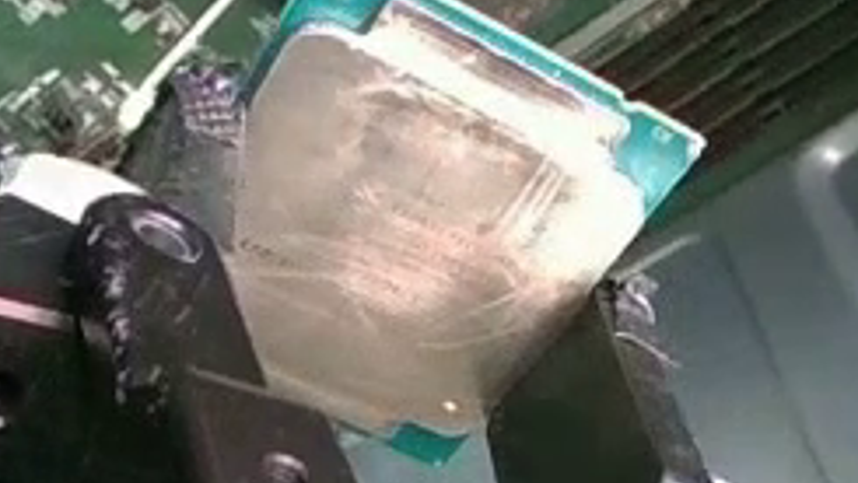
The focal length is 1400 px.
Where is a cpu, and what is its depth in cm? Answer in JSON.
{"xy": [414, 222], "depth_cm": 14.5}
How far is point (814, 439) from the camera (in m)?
0.270
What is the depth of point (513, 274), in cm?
14.8
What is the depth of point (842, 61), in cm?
32.0
